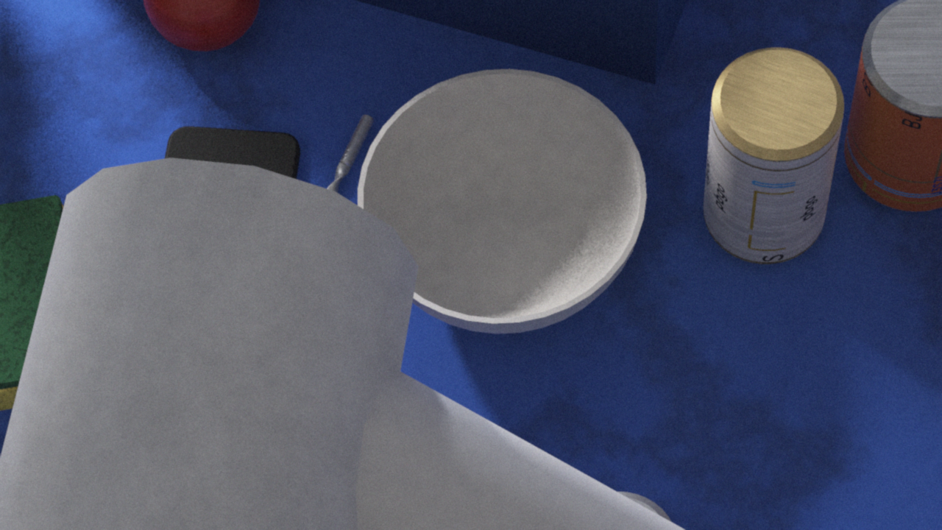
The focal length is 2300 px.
What's the depth to pixel (432,513), in inches? A rough figure will do. Number only.

25

I'd like the distance from the camera to the bowl at (507,197). Measure in inches. A rough figure will do. Number only.

50

Give me the range from the camera to the can at (771,154). Measure in inches. A rough figure will do. Number only.

45

